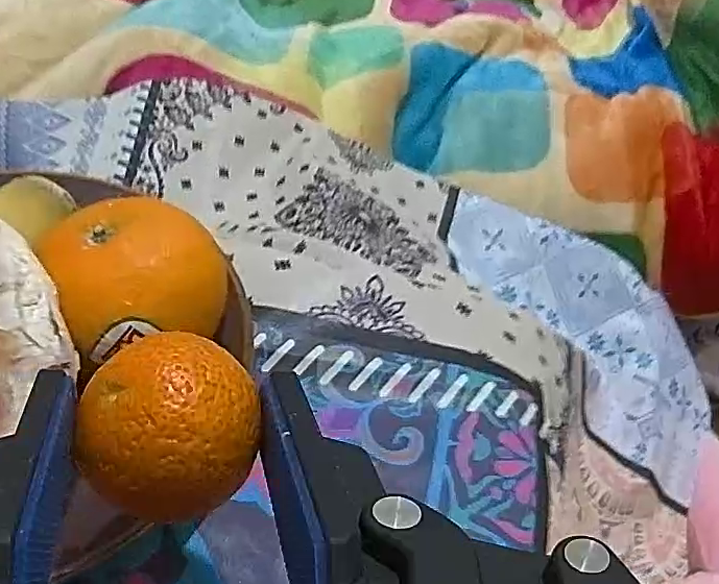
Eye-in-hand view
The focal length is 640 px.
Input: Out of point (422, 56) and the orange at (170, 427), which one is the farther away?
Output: Point (422, 56), it's more distant.
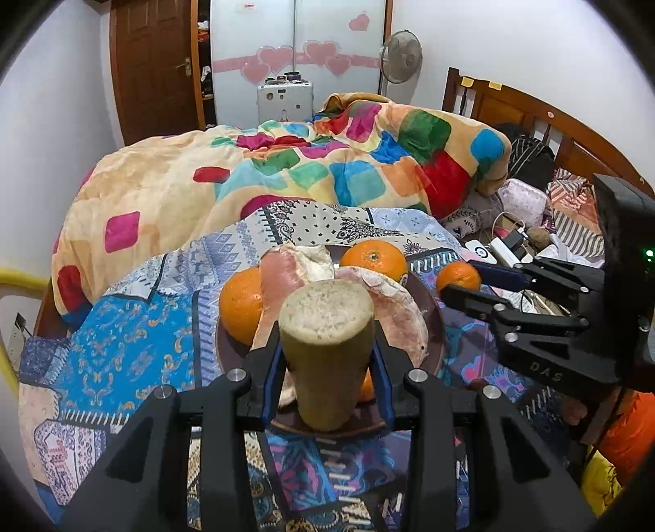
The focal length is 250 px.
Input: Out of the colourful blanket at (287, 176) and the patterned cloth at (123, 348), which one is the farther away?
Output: The colourful blanket, it's more distant.
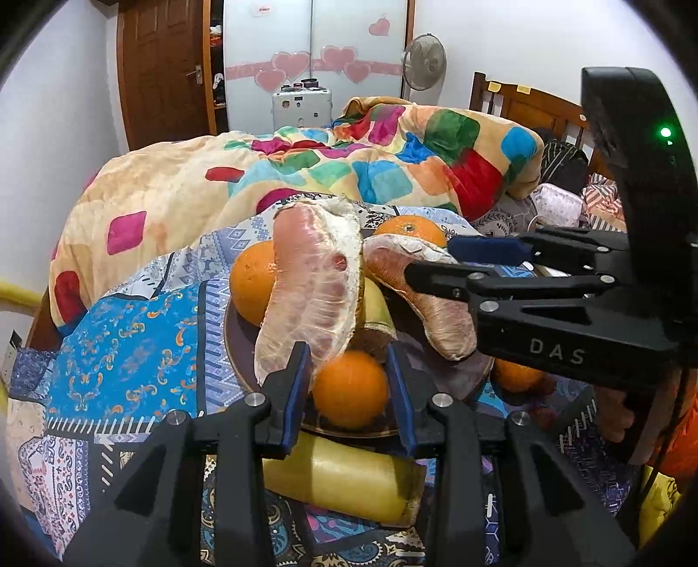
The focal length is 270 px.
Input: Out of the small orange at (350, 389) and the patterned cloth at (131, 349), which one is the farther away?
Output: The patterned cloth, it's more distant.
